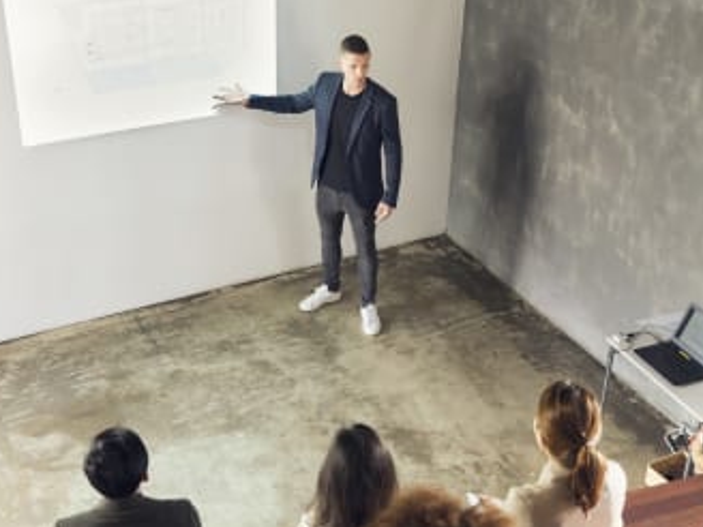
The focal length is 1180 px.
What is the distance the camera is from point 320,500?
2.91 m

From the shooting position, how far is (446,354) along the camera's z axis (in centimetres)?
646

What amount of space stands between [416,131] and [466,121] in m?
0.30

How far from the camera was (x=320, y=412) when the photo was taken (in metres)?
5.98

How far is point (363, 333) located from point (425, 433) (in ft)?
3.09

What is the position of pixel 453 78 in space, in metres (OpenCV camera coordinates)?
(0.61, -1.11, 7.10)

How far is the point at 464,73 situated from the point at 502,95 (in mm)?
389

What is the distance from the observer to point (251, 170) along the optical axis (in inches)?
264

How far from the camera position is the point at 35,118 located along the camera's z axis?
596 cm

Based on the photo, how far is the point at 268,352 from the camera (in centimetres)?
643

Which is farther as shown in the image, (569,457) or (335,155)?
(335,155)

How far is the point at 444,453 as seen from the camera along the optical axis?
18.8 feet

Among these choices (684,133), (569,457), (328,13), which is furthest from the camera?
(328,13)

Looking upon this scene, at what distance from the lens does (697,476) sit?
473 centimetres

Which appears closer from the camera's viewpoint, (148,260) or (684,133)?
(684,133)

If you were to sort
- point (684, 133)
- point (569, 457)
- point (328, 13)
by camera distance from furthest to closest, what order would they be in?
point (328, 13) → point (684, 133) → point (569, 457)

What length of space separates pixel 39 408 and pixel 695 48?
3.61m

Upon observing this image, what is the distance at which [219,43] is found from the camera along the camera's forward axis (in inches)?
247

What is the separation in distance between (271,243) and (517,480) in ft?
7.27

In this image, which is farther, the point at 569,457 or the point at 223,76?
the point at 223,76

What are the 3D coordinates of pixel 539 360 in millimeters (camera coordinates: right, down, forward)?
(1026, 535, 6418)

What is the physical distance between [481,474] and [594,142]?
1.82m

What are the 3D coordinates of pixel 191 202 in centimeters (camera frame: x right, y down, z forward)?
(-89, -34, 660)
